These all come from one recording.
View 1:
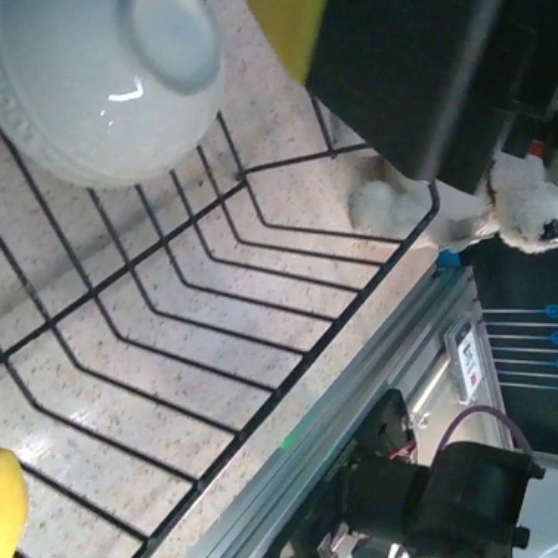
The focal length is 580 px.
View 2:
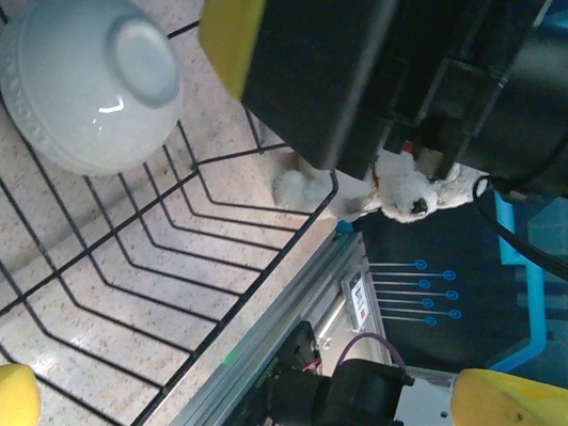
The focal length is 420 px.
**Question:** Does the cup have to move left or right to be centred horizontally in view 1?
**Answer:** right

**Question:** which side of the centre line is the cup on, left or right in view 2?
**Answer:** left

